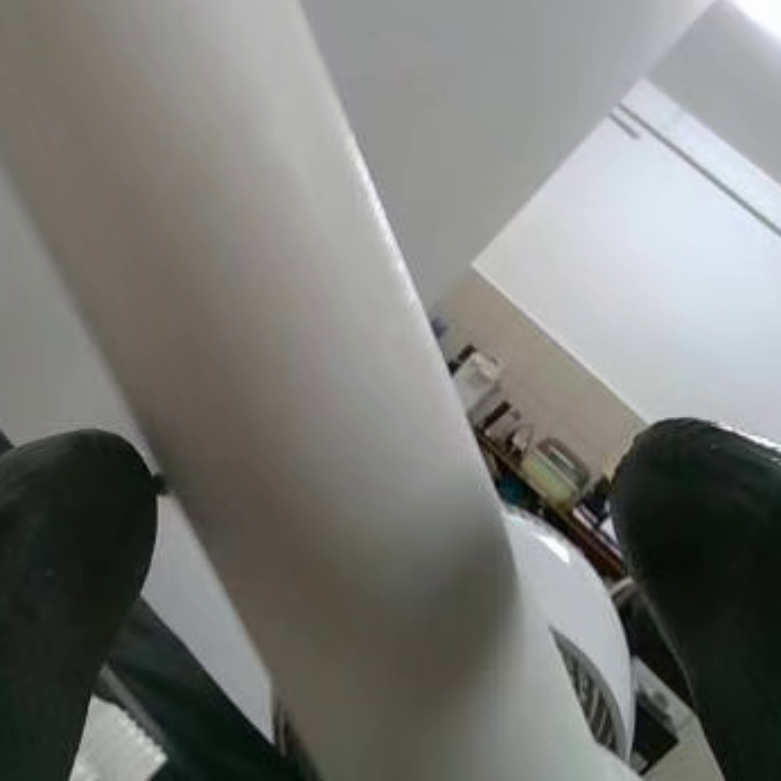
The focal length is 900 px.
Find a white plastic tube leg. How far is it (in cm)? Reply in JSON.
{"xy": [118, 21], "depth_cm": 7.2}
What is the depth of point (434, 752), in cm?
8.9
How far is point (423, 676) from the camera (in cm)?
8.8
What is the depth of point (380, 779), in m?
0.09
